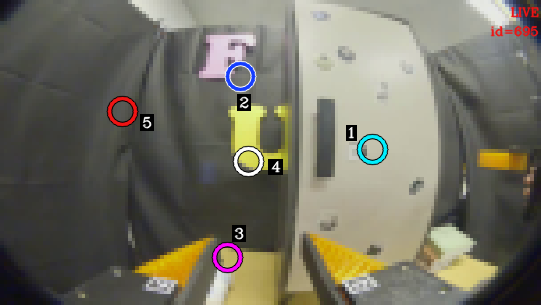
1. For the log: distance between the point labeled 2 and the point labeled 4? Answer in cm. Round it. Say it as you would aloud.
fifty centimetres
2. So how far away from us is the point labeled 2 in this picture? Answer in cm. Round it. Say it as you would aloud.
ninety-four centimetres
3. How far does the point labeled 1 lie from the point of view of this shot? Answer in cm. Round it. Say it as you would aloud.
thirty-seven centimetres
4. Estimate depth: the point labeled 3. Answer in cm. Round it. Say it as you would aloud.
seventy-five centimetres
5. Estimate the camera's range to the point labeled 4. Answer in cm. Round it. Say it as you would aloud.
eighty-four centimetres
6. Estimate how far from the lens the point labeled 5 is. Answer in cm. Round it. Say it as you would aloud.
seventy-six centimetres
